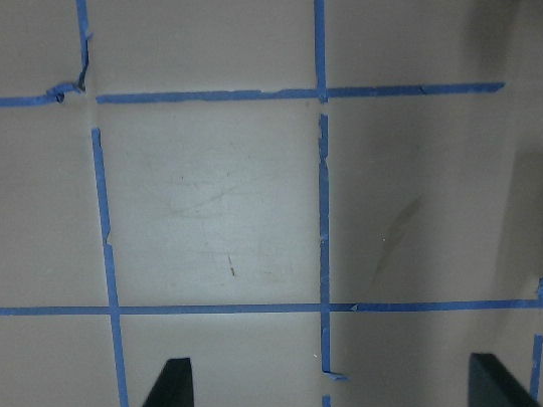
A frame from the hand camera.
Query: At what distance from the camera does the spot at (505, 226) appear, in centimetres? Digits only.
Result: 49.0
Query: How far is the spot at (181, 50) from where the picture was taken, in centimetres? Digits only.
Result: 47.7
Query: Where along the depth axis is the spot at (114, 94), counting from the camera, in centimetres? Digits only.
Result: 49.1
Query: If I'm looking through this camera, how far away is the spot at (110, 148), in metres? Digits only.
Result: 0.503
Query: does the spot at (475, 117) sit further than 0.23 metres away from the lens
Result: Yes
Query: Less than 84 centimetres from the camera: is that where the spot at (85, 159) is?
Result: Yes
